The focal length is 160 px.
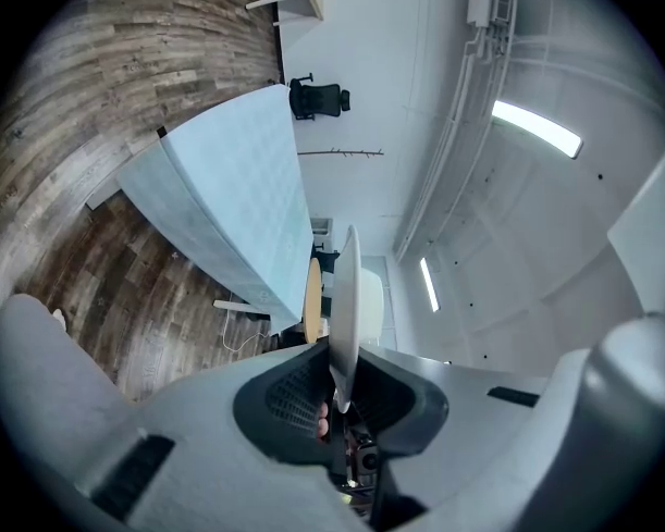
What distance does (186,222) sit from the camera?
0.32 meters

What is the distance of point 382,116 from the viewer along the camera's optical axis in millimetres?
2058

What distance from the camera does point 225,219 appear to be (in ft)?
1.17

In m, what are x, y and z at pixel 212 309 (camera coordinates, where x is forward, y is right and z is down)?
(1.134, -0.953, 0.349)

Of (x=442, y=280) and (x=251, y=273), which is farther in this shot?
(x=442, y=280)

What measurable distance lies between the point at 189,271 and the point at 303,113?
2352 millimetres

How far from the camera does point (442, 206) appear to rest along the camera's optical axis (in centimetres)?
304.1

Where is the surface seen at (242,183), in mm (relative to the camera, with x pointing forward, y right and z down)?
(407, -258, -234)

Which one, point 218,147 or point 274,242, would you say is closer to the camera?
point 218,147

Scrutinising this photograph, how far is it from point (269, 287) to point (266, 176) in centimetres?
42.9

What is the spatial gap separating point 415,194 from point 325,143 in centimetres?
221.8

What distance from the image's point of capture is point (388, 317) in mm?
3855

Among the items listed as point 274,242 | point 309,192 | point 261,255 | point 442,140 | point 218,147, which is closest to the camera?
point 218,147

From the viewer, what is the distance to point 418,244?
424.8 centimetres

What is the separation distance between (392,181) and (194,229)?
3601 mm

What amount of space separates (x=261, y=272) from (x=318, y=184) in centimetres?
321.1

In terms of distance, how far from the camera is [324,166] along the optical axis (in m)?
2.92

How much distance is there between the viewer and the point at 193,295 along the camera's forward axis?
0.94m

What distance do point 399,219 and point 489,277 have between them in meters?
2.45

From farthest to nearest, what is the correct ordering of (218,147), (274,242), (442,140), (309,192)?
1. (309,192)
2. (442,140)
3. (274,242)
4. (218,147)

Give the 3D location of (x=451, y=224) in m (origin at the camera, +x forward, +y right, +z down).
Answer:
(3.252, 2.749, -0.958)

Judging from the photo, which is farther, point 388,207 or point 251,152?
point 388,207

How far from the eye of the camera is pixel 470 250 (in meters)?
2.77
